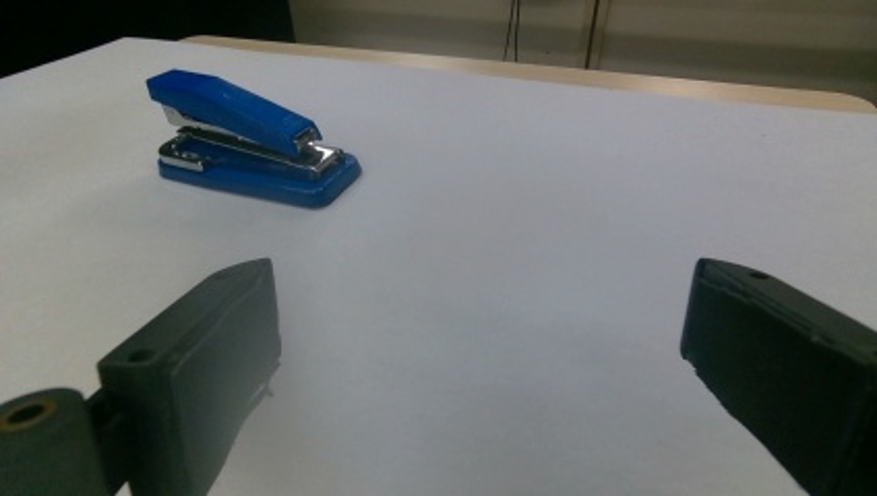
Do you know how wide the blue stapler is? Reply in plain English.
That'd be about 57mm.

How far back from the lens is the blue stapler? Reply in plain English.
Approximately 267mm.

